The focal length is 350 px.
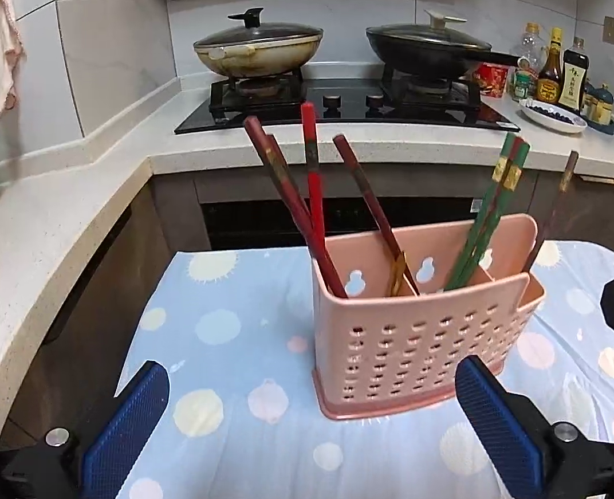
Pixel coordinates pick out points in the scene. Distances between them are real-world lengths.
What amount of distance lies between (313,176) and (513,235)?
181 mm

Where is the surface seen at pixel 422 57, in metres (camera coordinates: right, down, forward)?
(0.259, -0.433, 0.678)

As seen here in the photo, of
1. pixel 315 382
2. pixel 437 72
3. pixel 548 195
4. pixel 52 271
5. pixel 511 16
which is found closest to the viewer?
pixel 315 382

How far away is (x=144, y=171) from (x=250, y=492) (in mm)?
556

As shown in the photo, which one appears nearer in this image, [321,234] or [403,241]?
[321,234]

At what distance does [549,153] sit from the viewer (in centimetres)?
57.6

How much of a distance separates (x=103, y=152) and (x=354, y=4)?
2.734 feet

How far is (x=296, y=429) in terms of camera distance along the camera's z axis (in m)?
0.27

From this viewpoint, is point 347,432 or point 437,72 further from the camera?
point 437,72

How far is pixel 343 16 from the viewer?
3.009 feet

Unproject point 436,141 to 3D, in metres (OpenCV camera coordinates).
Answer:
(0.235, -0.196, 0.589)

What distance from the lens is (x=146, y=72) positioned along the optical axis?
32.18 inches

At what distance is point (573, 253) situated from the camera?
41.4 centimetres

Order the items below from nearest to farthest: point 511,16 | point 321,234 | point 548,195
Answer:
1. point 321,234
2. point 548,195
3. point 511,16

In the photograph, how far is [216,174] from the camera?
2.091 ft

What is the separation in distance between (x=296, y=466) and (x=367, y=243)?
0.18 m

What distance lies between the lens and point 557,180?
0.62 meters

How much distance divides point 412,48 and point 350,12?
384 mm

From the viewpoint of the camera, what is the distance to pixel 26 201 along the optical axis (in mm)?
512

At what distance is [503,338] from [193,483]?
0.28m

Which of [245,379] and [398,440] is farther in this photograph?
[245,379]

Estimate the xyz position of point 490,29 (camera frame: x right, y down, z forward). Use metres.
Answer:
(0.614, -0.744, 0.898)

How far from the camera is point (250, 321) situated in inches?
14.13
